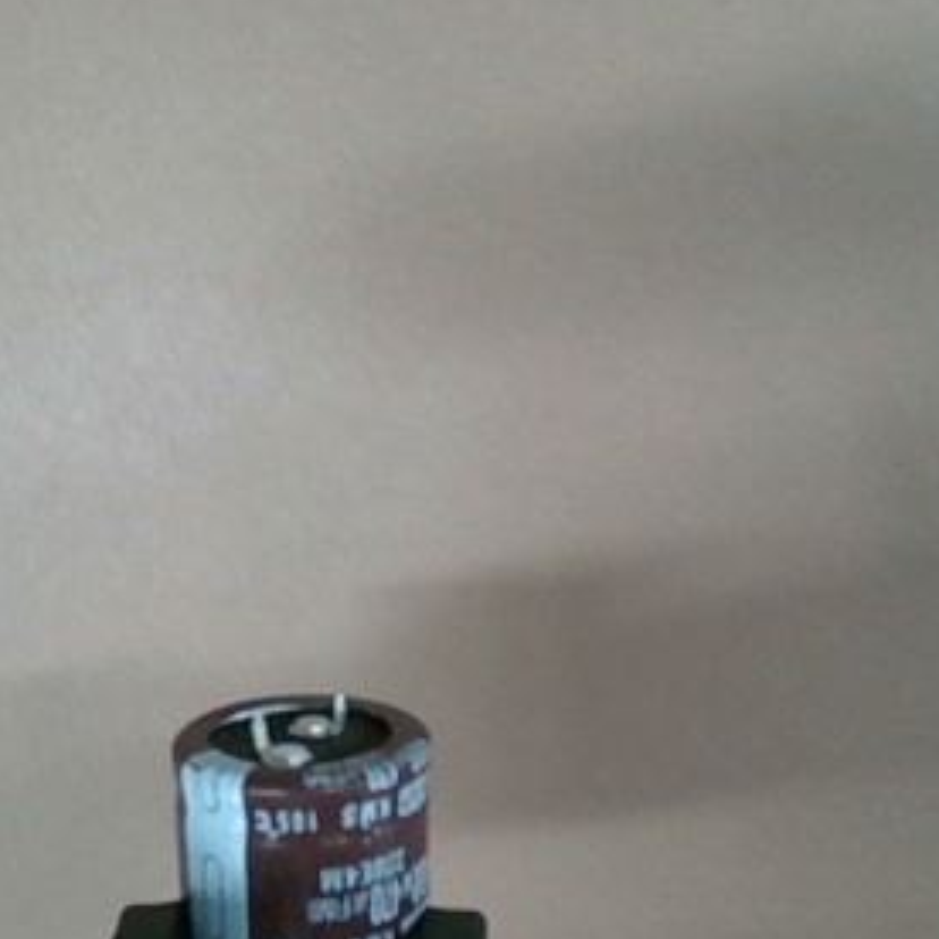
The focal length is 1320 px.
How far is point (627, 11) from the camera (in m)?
0.215
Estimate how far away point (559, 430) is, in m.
0.227
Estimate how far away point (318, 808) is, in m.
0.138
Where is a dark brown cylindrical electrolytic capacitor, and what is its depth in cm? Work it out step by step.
Position in the image: (307, 913)
Edge pixels: (188, 921), (420, 921)
Span in pixels = 420 - 188 = 232 px
Physical span ~ 2.6 cm
Depth = focal length * physical span / span in pixels = 1320 * 2.6 / 232 = 14.8 cm
